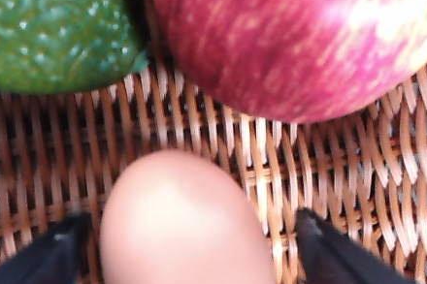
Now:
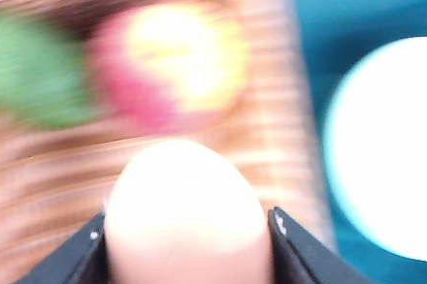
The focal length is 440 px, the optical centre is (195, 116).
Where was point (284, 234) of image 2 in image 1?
on the gripper
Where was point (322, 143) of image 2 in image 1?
out of view
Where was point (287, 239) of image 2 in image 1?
on the gripper
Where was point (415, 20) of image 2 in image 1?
out of view
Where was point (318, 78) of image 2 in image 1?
out of view
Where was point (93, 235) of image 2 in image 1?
on the gripper
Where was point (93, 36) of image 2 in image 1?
out of view
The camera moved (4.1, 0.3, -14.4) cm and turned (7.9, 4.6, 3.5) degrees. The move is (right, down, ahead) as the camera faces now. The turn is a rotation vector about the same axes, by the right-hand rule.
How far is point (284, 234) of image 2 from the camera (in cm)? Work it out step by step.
Same point in image 1: it moves with the camera, so can't triangulate
Estimated depth ≈ 10.9 cm
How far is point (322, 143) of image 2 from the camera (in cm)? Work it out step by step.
Same point in image 1: out of view, so can't triangulate
Estimated depth ≈ 31.5 cm
